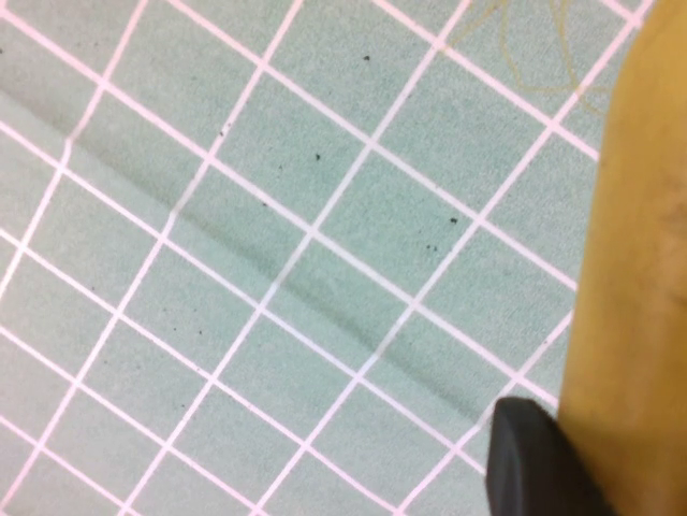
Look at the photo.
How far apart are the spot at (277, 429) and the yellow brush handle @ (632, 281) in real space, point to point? 20.7 centimeters
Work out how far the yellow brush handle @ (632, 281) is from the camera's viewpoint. Roughly 9.0 centimeters from the viewpoint.
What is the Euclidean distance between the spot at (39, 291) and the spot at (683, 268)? Around 26.0 centimeters.
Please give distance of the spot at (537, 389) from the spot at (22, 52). They're about 23.5 centimeters apart.
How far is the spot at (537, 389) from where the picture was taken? About 25.0 centimeters.
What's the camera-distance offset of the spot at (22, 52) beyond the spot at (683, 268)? About 16.7 centimeters.
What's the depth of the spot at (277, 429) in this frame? 27.5 centimeters or so.
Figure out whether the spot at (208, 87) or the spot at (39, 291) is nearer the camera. The spot at (208, 87) sits closer.
